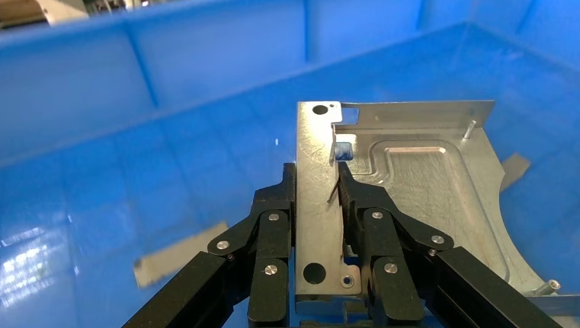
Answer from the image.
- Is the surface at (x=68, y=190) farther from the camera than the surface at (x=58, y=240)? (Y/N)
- Y
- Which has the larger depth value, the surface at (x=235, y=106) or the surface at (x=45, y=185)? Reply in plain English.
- Probably the surface at (x=235, y=106).
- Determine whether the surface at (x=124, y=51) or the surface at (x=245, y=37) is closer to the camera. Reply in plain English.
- The surface at (x=124, y=51) is nearer the lens.
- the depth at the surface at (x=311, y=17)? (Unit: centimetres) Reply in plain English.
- 42.5 centimeters from the camera.
